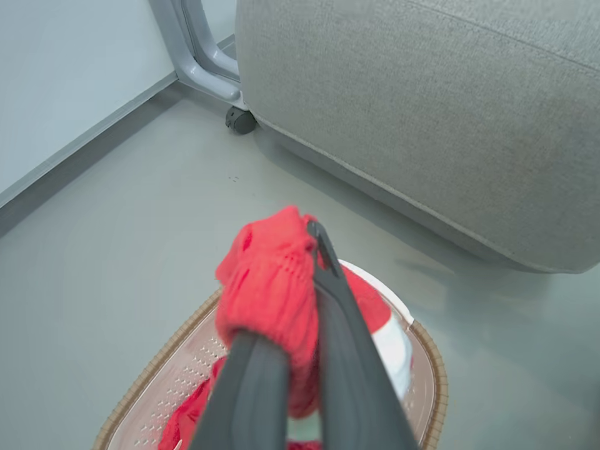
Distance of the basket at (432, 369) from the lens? 28.8 centimeters
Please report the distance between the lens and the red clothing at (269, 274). 7.0 centimeters
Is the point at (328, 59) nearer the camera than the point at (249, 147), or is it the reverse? the point at (328, 59)
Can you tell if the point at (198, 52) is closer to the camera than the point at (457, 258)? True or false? false
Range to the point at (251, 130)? 64.7 centimeters
